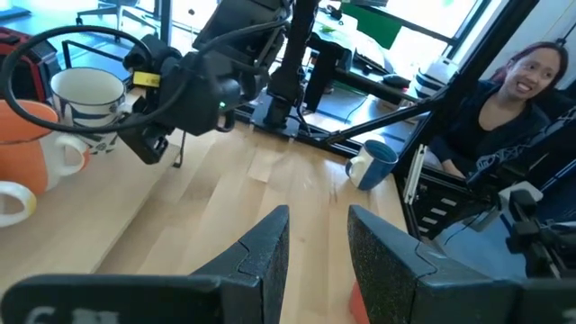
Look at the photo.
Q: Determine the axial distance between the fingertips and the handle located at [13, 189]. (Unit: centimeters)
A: ~17.7 centimeters
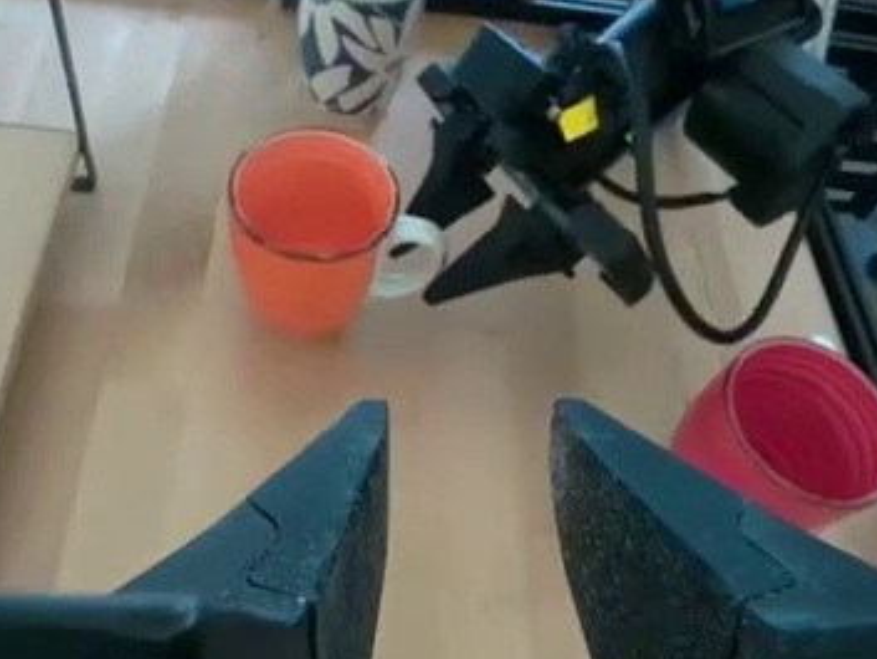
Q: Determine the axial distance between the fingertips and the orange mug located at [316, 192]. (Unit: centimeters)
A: ~34.8 centimeters
